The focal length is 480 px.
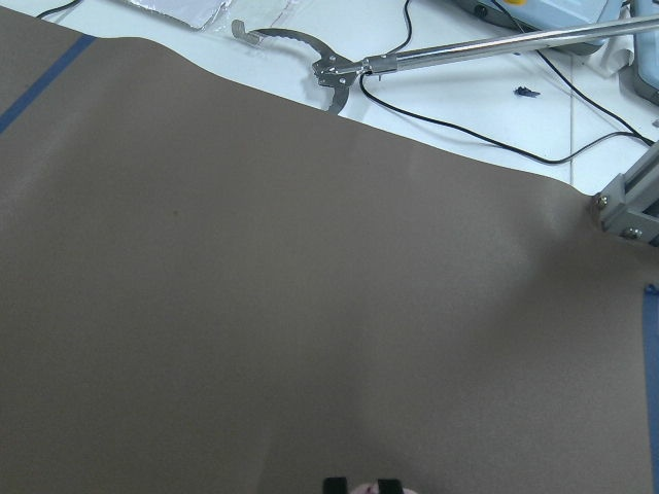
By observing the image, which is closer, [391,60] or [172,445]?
[172,445]

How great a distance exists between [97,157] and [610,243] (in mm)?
319

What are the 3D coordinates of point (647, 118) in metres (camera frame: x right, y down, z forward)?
(0.373, -0.154, 0.561)

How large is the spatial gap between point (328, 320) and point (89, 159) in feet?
0.56

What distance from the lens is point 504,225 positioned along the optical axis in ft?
0.98

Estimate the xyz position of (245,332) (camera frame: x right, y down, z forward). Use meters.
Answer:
(-0.042, 0.041, 0.238)

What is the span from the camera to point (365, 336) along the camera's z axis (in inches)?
9.73

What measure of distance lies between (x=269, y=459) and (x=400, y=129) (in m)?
0.37

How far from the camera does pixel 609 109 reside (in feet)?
1.83

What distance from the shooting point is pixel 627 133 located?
540 mm

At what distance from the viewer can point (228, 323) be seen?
240 millimetres

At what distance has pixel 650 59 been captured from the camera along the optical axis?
0.58 meters

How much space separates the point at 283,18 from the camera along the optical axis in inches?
22.00

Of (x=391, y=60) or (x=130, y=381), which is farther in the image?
(x=391, y=60)

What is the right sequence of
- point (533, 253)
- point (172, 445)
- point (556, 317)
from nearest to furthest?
1. point (172, 445)
2. point (556, 317)
3. point (533, 253)

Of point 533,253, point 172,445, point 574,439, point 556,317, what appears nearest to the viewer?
point 172,445

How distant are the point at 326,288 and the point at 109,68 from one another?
0.21 meters

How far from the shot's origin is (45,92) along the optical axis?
303 mm

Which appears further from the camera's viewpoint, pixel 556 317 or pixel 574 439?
pixel 556 317

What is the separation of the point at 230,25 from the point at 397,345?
439mm

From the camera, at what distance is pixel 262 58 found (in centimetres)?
51.2

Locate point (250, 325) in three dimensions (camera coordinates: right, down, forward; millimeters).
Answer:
(-40, 38, 241)

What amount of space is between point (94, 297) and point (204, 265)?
55mm
